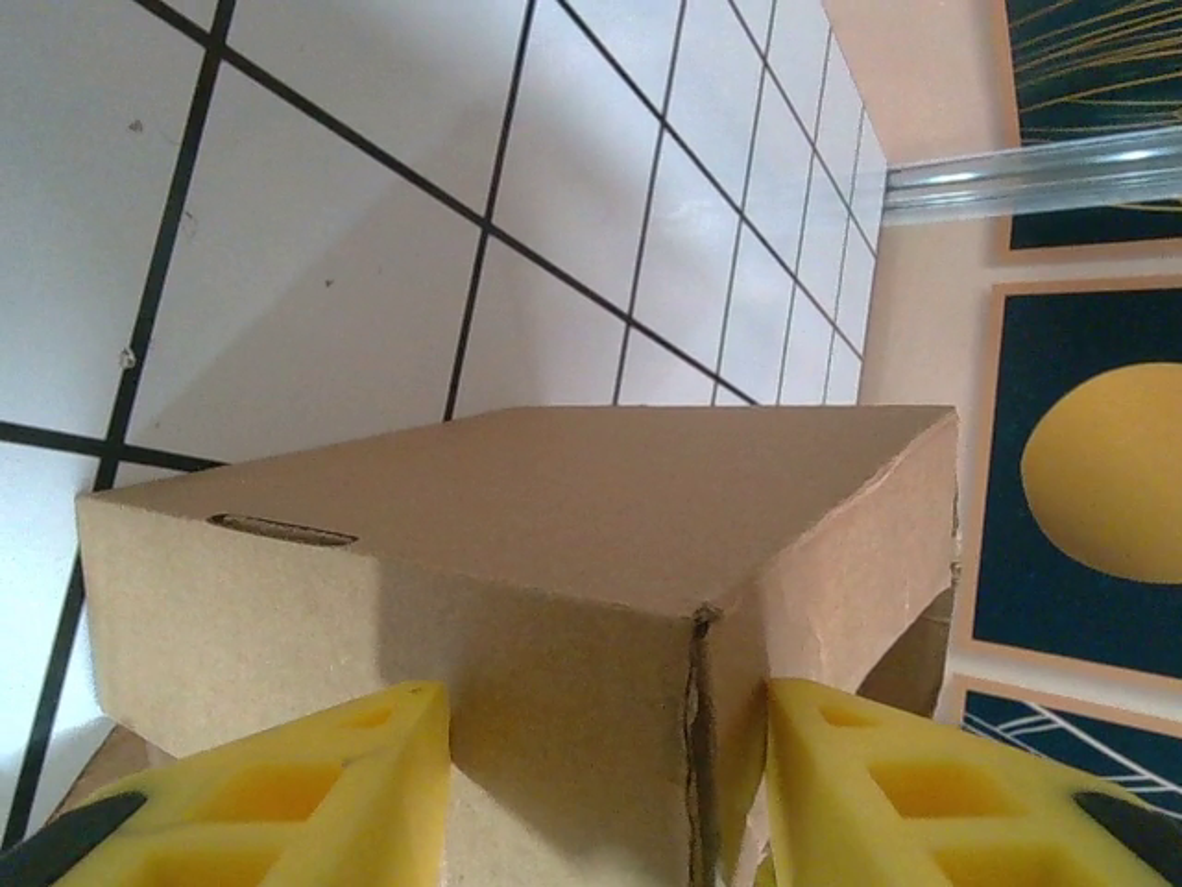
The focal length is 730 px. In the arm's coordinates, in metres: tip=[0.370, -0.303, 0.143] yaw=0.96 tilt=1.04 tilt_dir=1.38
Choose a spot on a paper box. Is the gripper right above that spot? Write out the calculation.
Paper box: at (554, 536)
Where the gripper would land: (598, 713)
Gap right in the picture ≈ 0.013 m, after correcting for the viewing angle (in raw pixels, the point is left of the landing spot)
Gap up in the picture ≈ 0.019 m
Picture right, in the arm's axes = (cos(yaw), sin(yaw)) = (cos(0.96), sin(0.96)) = (0.574, 0.819)
Picture up, in the arm's axes = (-sin(yaw), cos(yaw)) = (-0.819, 0.574)
Move = gap right * picture right + gap up * picture up = 0.013 * (0.574, 0.819) + 0.019 * (-0.819, 0.574) = (-0.008, 0.022) m
Target = tip + move = (0.370, -0.303) + (-0.008, 0.022) = (0.362, -0.281) m
Length of the move = sqrt((-0.008)^2 + 0.022^2) = 0.023 m
Lined up (within 0.02 m)? 0.023 >= 0.02, so no
